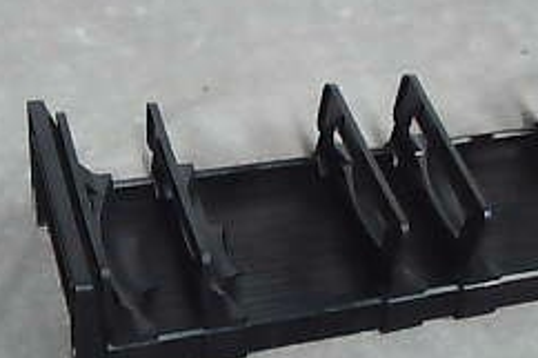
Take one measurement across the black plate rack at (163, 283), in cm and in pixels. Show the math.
True size ≈ 13.1 cm
Edge pixels: (412, 77), (455, 313)
Apparent size = sqrt((455 - 412)^2 + (313 - 77)^2) = 240 px
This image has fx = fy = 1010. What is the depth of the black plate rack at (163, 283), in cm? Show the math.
Distance from the camera = focal length * true size / apparent size = 1010 * 13.1 / 240 = 55.1 cm
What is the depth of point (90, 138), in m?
0.59
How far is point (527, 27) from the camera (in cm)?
70.4
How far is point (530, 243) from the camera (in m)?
0.57
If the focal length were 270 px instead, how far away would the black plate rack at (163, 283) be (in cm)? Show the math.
Distance from the camera = focal length * true size / apparent size = 270 * 13.1 / 240 = 14.7 cm
